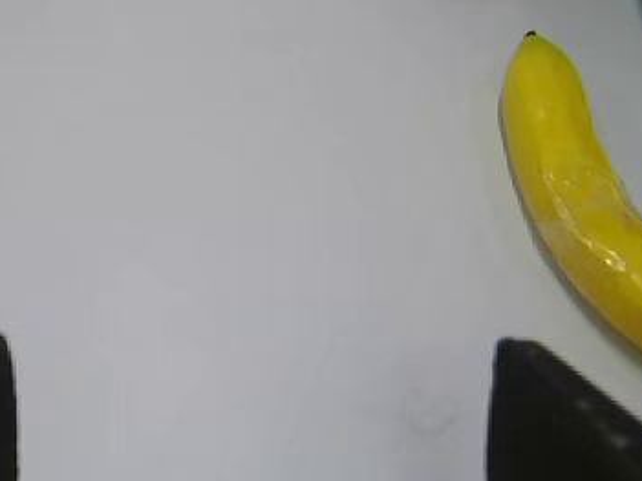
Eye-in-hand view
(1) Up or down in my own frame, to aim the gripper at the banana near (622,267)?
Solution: down
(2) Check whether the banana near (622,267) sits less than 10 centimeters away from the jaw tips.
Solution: no
